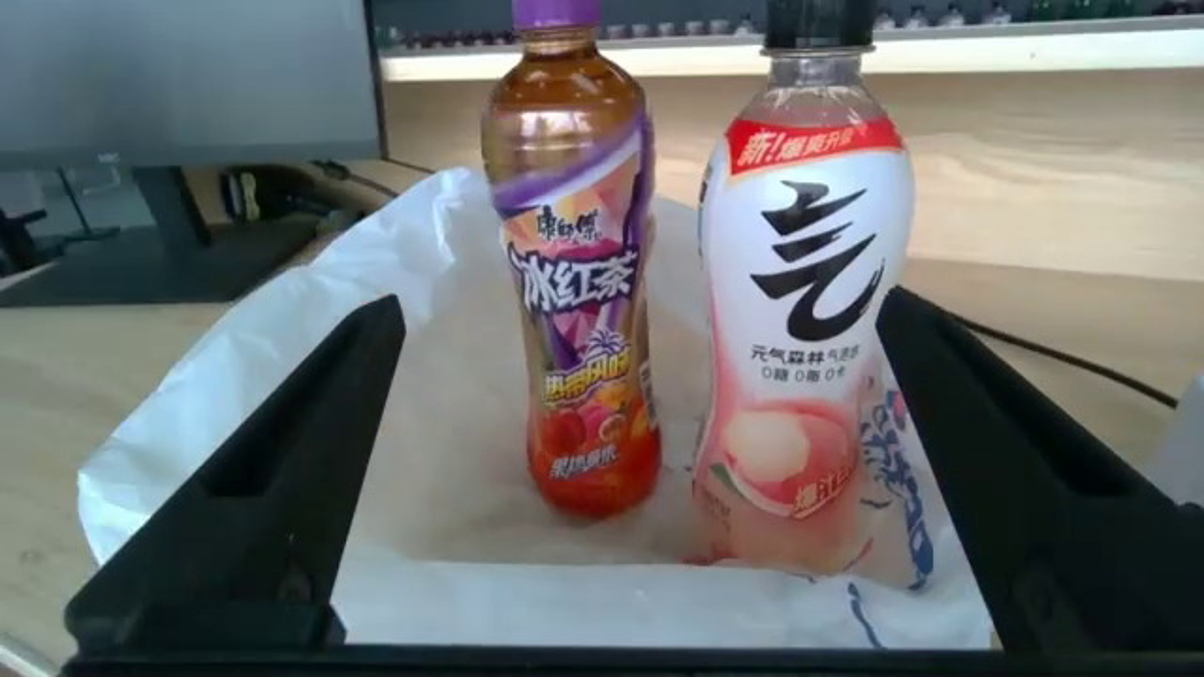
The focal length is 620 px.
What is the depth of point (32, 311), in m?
0.563
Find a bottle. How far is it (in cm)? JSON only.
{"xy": [567, 128], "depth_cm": 20.6}
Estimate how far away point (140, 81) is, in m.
0.549
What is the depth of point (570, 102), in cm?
20.6
